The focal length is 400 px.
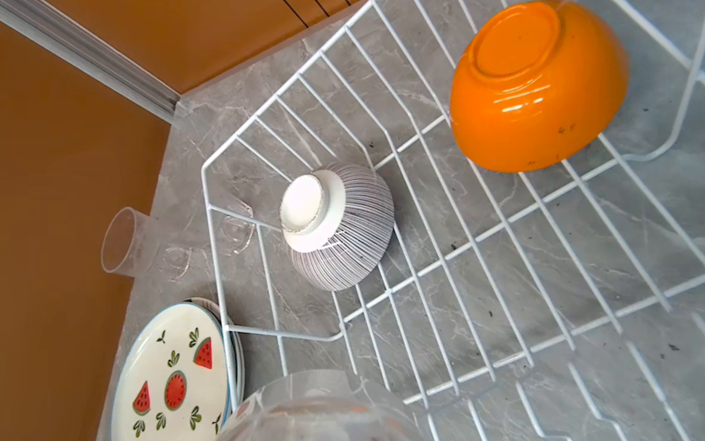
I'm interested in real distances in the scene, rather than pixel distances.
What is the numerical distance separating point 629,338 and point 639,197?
87mm

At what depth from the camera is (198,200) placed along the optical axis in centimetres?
58.6

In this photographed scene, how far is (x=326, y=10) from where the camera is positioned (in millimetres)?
573

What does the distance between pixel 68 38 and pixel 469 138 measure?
2.147 ft

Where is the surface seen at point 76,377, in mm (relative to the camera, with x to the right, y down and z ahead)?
(-437, 232, 590)

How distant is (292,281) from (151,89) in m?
0.512

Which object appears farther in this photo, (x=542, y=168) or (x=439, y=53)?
(x=439, y=53)

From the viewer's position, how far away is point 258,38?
24.69 inches

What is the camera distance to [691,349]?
0.789ft

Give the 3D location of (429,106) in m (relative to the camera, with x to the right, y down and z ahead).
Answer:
(0.071, -0.100, 0.404)

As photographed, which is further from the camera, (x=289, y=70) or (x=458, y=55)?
(x=289, y=70)

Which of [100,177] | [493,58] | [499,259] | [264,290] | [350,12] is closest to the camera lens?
[493,58]

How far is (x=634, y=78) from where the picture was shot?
1.021 ft

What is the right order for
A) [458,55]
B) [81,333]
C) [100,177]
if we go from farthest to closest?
[100,177] > [81,333] > [458,55]

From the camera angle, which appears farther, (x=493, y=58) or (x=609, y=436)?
(x=493, y=58)

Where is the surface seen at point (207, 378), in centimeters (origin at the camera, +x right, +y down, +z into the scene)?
(-15.6, 15.8, 40.9)

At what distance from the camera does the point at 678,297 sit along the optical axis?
252 mm

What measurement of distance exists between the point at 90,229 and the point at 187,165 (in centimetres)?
19.0

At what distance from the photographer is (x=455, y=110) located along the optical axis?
1.028ft

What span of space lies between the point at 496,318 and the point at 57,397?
2.107ft

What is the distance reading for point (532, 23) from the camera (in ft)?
0.912

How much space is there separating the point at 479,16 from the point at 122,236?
0.474 meters

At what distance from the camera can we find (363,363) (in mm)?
349
